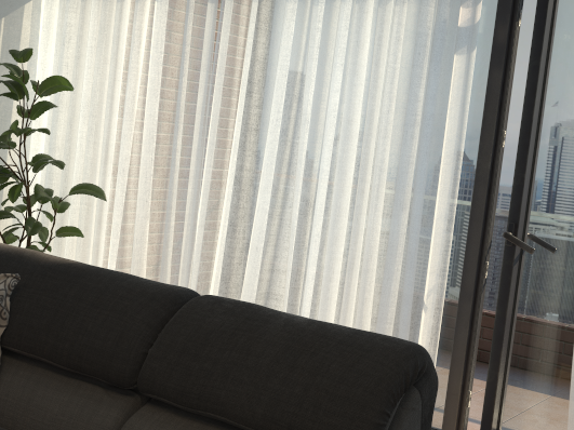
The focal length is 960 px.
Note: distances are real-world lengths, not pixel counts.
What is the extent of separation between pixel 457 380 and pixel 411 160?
910 millimetres

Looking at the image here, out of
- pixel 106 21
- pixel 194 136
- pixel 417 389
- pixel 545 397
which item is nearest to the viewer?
pixel 417 389

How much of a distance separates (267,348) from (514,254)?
202 centimetres

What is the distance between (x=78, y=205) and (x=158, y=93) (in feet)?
2.40

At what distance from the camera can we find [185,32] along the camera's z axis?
14.2 feet

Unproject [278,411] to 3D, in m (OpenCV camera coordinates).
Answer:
(-0.02, 0.43, 2.12)

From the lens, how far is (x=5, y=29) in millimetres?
4722

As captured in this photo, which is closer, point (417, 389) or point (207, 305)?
point (417, 389)

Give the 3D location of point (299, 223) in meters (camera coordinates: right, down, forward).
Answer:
(0.05, 0.03, 4.01)

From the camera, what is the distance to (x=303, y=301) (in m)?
4.05

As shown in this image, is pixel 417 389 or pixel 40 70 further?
pixel 40 70

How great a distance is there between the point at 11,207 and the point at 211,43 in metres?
1.30

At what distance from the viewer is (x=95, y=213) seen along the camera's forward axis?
472 centimetres

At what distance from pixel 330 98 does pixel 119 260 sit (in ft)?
4.41

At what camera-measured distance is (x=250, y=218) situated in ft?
14.0

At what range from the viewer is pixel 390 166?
3875mm

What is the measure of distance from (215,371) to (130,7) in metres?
2.79

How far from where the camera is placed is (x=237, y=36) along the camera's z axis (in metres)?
4.23

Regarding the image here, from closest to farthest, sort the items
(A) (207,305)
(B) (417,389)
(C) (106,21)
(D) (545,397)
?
(B) (417,389), (A) (207,305), (D) (545,397), (C) (106,21)

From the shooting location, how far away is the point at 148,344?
2392mm

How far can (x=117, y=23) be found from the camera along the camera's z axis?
4.52 m

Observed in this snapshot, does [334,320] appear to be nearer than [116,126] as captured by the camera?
Yes

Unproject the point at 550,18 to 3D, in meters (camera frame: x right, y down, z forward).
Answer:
(1.08, -0.80, 3.95)
